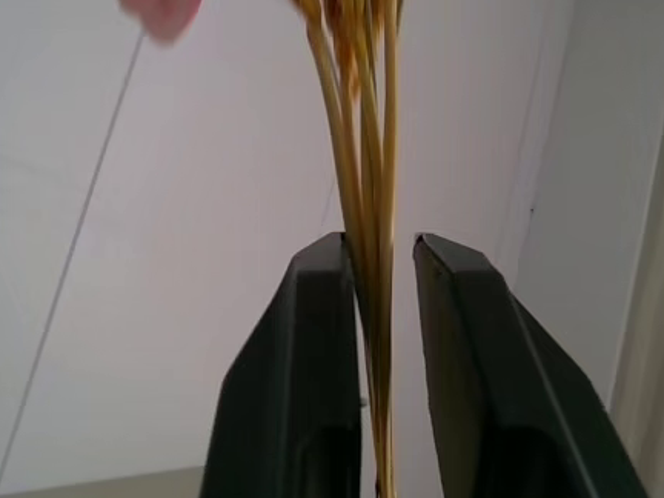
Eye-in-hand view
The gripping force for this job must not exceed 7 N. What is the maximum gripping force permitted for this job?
The maximum permitted gripping force is 7 N.
What is the direct line distance between point (22,226) and point (68,92), in cm? Number only.
13
Checking: how far is point (159,108) from the stalks @ (369,239), in cm? Number only.
60
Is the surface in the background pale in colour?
Yes, the background surface is pale.
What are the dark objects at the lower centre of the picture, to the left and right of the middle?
Gripper fingers
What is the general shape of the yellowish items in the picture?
Long and thin
